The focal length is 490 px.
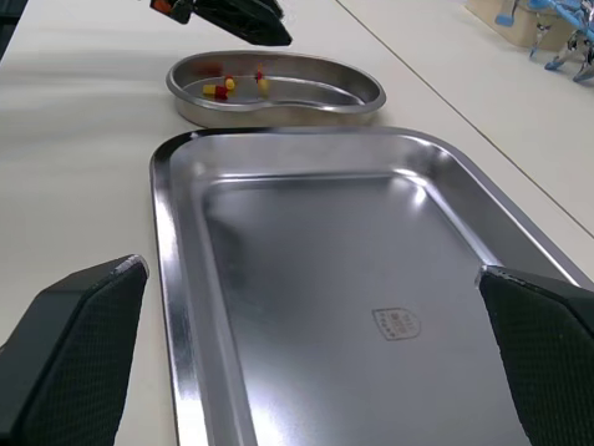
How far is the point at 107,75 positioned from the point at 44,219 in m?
0.195

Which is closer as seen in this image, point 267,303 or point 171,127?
point 267,303

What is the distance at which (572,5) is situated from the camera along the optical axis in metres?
0.575

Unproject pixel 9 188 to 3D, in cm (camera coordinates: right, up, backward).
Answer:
(-17.1, 2.0, -28.0)

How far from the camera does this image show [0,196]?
0.274 m

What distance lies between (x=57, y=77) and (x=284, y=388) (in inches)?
13.24

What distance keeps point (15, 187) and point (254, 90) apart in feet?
0.704

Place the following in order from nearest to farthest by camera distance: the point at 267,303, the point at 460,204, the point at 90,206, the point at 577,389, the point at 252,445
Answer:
the point at 577,389, the point at 252,445, the point at 267,303, the point at 90,206, the point at 460,204

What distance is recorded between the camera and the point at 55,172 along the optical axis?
0.977 ft

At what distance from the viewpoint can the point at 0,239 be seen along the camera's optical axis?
24.7cm

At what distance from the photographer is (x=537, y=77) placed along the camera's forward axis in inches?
22.19

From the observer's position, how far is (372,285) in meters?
0.256

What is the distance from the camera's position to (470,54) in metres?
0.602

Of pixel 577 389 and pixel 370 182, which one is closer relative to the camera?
pixel 577 389

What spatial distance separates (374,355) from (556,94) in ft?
1.452

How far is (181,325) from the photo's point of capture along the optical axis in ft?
0.620

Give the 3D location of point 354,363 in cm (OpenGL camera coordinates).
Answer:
(2.5, -6.3, -21.6)

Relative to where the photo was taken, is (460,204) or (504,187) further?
(504,187)

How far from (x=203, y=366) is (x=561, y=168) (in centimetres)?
33.8

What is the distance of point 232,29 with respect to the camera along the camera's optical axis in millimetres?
358

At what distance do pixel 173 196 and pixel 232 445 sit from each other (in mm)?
133

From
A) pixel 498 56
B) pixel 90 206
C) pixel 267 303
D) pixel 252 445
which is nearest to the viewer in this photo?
pixel 252 445

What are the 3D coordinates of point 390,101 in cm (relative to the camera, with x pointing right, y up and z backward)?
(8.5, 11.1, -45.3)
